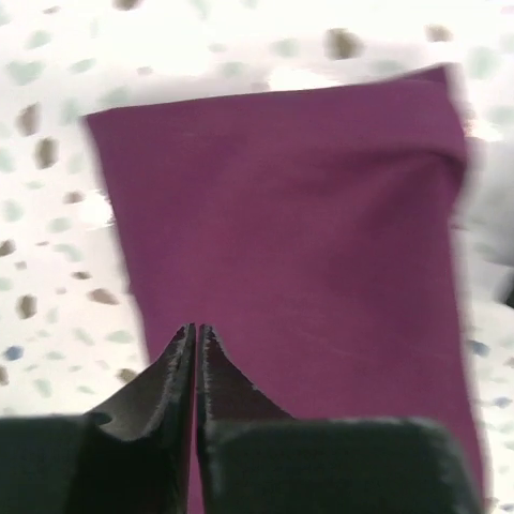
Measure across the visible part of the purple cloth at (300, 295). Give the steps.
Physical size ≈ 19.6 cm
Edges: (143, 315), (452, 276)
Size in pixels = √((452 − 143)² + (315 − 276)²) = 311 px
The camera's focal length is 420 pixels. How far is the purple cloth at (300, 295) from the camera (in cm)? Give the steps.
Depth = focal length × physical size ÷ size in pixels = 420 × 19.6 ÷ 311 = 26.5 cm
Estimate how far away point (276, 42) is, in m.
0.252
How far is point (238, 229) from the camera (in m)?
0.253
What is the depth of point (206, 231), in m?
0.256
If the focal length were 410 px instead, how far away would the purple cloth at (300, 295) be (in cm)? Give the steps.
Depth = focal length × physical size ÷ size in pixels = 410 × 19.6 ÷ 311 = 25.8 cm
